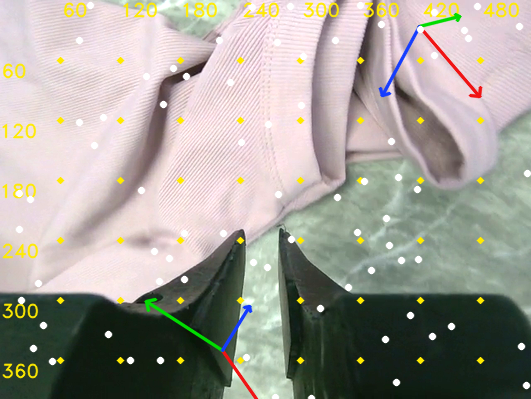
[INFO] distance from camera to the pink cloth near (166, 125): 20.2 centimeters
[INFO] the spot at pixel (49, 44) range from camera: 21.8 centimeters
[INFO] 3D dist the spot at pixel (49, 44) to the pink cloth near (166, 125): 10.5 centimeters
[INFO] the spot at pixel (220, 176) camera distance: 17.7 centimeters
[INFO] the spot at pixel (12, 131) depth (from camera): 23.3 centimeters
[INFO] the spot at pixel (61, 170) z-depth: 22.9 centimeters
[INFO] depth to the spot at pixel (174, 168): 17.8 centimeters
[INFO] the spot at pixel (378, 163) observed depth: 18.9 centimeters
